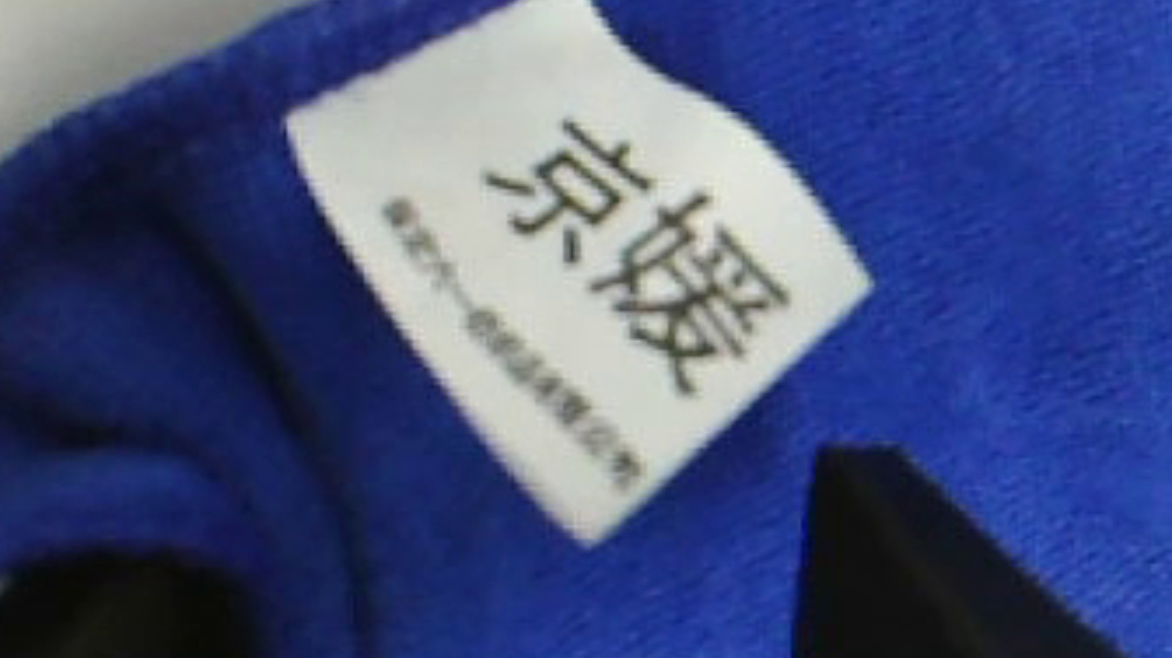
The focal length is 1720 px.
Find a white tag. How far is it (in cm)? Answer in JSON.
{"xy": [603, 264], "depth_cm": 11.5}
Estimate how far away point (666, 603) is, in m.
0.132
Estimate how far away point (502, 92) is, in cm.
11.9
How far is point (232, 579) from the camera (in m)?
0.110
